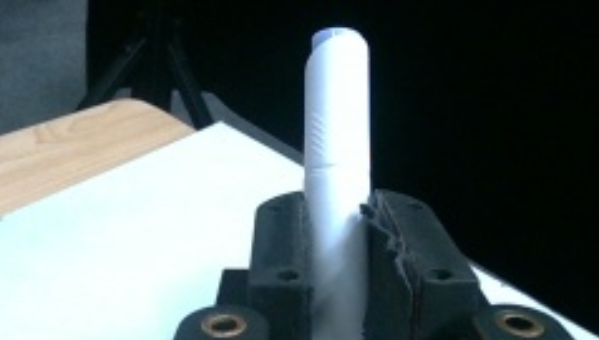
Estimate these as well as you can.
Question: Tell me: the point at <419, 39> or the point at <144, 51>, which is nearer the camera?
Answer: That would be the point at <419, 39>.

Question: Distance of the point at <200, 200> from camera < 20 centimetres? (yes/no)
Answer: no

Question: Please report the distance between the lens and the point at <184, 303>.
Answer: It's roughly 28.7 centimetres from the lens.

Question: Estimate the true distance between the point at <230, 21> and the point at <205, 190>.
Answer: 86.2 centimetres or so.

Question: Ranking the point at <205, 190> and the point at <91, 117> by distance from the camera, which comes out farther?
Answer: The point at <91, 117> is the more distant one.

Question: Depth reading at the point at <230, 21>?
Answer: 117.3 centimetres.

